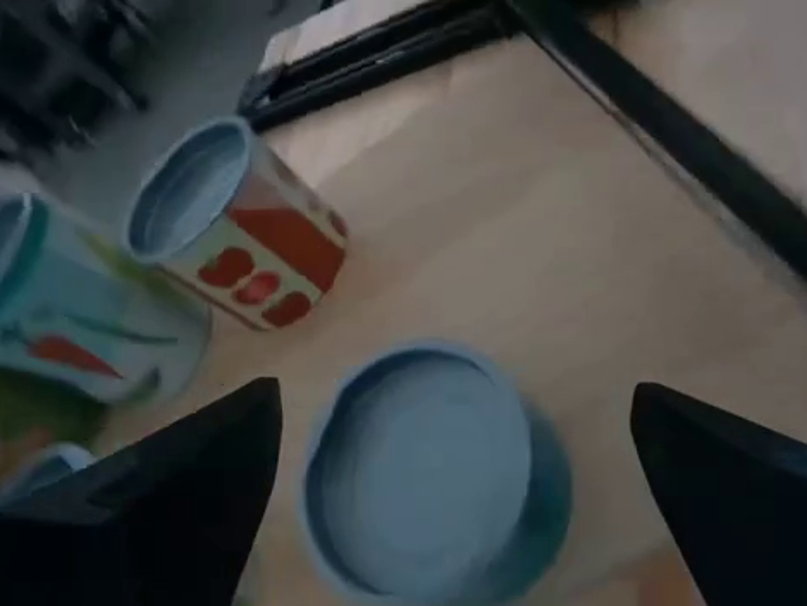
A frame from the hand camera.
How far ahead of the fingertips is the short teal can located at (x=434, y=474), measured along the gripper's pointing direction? 17 mm
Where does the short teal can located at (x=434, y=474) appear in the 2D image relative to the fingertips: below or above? below
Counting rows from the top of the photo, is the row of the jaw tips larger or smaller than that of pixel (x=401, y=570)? smaller
